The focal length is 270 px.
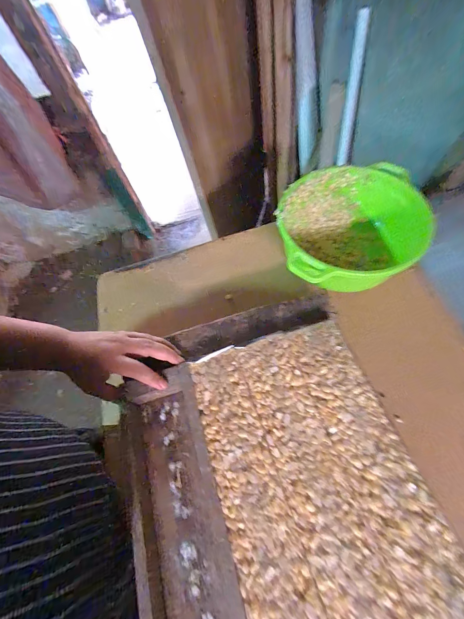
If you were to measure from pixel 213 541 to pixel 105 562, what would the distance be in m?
0.118

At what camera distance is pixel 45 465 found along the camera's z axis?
0.956ft

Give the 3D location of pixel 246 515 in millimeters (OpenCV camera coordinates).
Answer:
(13, 193, 250)

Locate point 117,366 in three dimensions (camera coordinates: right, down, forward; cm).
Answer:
(-13.1, 6.5, 30.5)

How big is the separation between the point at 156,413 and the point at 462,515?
36.8 centimetres

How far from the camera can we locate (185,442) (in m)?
0.319

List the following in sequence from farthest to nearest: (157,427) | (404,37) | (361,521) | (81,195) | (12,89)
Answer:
(81,195)
(12,89)
(404,37)
(157,427)
(361,521)

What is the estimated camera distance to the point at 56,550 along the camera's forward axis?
0.269 meters

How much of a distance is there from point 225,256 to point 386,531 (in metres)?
0.417

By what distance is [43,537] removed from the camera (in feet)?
0.881

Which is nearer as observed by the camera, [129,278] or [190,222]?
[129,278]

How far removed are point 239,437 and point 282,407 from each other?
0.056 meters

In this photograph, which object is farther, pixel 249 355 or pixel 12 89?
pixel 12 89

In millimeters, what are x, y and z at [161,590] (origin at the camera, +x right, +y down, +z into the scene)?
(-69, 276, 261)

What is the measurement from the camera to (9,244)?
4.973 feet

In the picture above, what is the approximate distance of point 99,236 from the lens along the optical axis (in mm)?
1696

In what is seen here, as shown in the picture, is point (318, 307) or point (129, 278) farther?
point (129, 278)

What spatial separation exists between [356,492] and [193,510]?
0.170 meters

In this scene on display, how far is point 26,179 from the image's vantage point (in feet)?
4.089

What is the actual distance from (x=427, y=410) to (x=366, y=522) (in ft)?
0.591

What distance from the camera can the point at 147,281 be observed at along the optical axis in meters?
0.489

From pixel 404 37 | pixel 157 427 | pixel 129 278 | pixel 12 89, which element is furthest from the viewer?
pixel 12 89

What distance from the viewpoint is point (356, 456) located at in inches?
10.52
